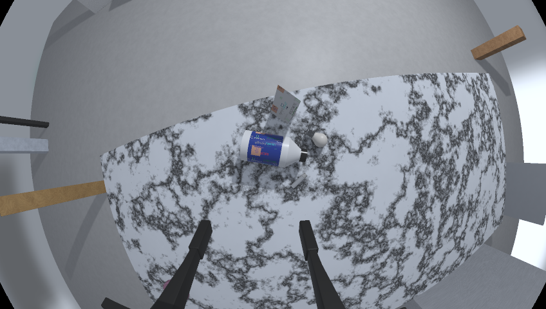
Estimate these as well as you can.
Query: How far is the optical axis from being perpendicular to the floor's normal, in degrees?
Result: ~89 degrees.
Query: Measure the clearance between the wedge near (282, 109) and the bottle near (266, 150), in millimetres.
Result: ~37 millimeters.
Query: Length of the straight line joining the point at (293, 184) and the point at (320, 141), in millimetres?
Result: ~113 millimeters.
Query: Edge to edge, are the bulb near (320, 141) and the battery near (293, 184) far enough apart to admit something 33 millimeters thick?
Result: Yes.
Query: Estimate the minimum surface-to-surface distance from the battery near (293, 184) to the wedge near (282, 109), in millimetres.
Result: ~119 millimeters.
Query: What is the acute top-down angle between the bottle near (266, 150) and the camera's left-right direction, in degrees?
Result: ~10 degrees.
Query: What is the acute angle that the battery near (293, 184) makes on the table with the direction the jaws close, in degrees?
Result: ~43 degrees.
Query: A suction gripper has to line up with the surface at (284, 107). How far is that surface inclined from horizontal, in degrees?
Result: ~77 degrees.
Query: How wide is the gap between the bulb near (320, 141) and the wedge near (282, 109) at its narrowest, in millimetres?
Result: ~45 millimeters.
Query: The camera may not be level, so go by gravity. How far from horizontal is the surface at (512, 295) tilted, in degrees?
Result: ~90 degrees.
